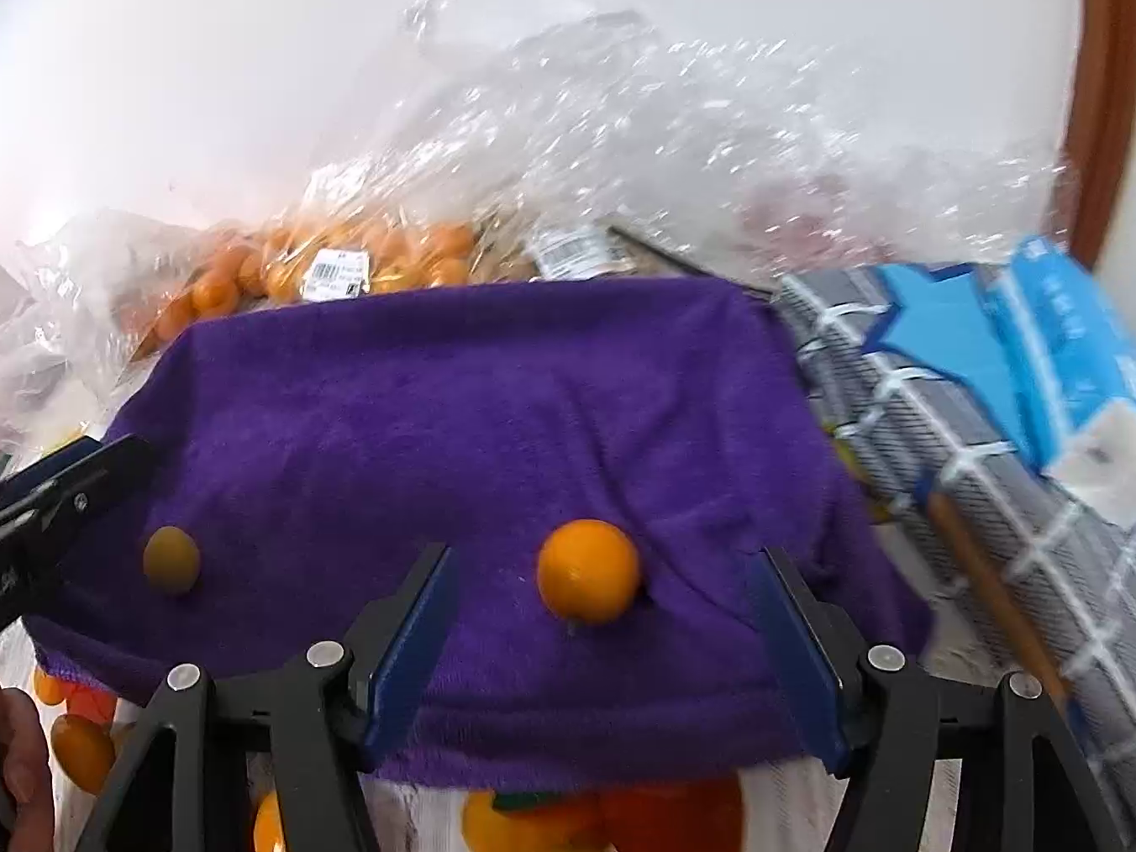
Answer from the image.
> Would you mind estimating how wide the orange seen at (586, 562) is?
The orange seen at (586, 562): about 3.1 centimeters.
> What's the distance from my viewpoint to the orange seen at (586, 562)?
About 14.9 centimeters.
